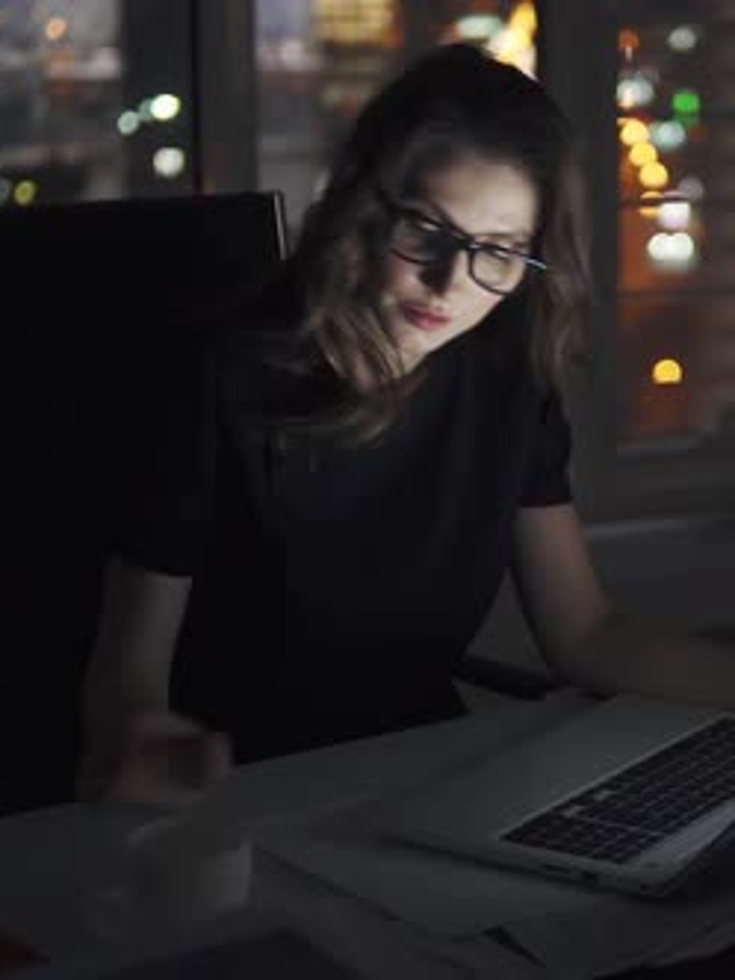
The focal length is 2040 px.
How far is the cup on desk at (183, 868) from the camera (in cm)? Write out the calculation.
Edges: (128, 868), (253, 868)
Actual span ≈ 7.0 cm
Apparent span = 253 - 128 = 125 px
Distance = focal length · actual span / apparent span = 2040 · 7.0 / 125 = 114.2 cm
